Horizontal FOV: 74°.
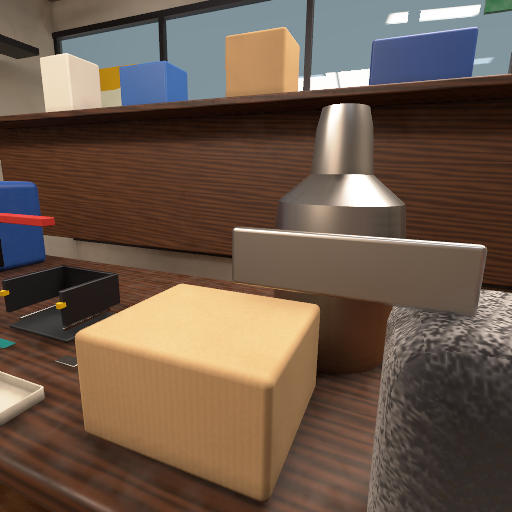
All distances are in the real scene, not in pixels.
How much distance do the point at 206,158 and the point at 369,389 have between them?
1.421 m

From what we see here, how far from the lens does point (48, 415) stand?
23.03 inches

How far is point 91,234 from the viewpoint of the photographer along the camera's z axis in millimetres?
2182

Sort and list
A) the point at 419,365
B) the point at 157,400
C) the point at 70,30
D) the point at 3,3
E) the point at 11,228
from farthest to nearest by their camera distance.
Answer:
the point at 70,30 > the point at 3,3 > the point at 11,228 > the point at 157,400 > the point at 419,365

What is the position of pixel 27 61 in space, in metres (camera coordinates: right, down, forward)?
(-2.462, -2.096, 3.622)

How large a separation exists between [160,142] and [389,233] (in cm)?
153.7

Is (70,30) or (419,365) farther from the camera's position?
(70,30)

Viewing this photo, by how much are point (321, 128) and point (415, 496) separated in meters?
0.647

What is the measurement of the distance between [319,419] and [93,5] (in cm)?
461.3

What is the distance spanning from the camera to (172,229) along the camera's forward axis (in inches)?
76.01

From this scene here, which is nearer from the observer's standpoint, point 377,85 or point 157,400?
point 157,400

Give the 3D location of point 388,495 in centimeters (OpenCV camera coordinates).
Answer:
(10.5, 19.0, 26.7)

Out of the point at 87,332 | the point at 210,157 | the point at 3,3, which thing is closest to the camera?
the point at 87,332

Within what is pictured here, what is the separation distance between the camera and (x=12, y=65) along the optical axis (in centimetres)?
349.0

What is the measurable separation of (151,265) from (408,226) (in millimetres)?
3189

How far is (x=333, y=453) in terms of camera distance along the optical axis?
0.514 m

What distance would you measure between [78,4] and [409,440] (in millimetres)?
4918

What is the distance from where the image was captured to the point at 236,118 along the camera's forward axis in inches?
65.09

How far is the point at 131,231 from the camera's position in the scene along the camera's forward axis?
204.9 centimetres

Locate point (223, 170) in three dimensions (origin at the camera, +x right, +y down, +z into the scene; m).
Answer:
(-0.168, -0.441, 1.735)

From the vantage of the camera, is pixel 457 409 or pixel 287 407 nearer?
pixel 457 409

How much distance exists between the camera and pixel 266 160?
1.638m

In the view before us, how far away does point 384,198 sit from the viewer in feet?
2.188
